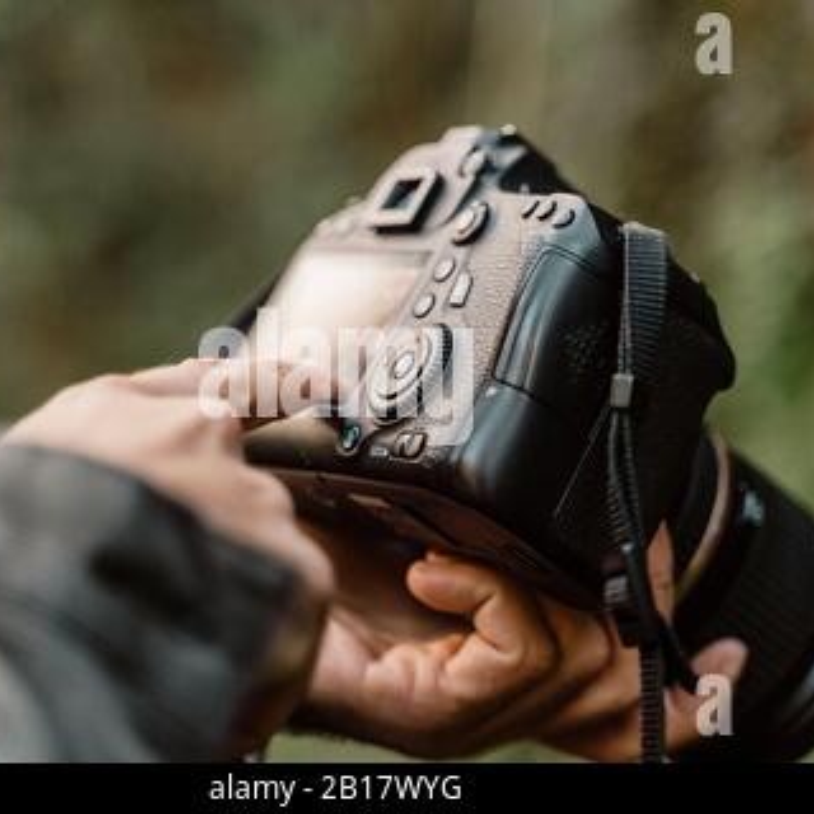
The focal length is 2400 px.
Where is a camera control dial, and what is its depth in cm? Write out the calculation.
Position in the image: (408, 372)
Endpoints: (377, 418), (441, 326)
Size in the image = sqrt((441 - 377)**2 + (418 - 326)**2) = 112 px
Real size ~ 2.9 cm
Distance = focal length * real size / size in the image = 2400 * 2.9 / 112 = 62.1 cm
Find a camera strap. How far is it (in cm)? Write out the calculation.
Position in the image: (624, 484)
Endpoints: (634, 225), (644, 759)
Size in the image = sqrt((644 - 634)**2 + (759 - 225)**2) = 534 px
Real size ~ 13.6 cm
Distance = focal length * real size / size in the image = 2400 * 13.6 / 534 = 61.1 cm
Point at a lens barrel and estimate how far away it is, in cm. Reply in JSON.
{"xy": [774, 606], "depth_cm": 70.2}
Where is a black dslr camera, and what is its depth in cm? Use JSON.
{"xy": [565, 428], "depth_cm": 60.9}
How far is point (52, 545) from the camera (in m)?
0.449
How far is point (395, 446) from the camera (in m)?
0.614
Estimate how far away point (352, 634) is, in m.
0.696
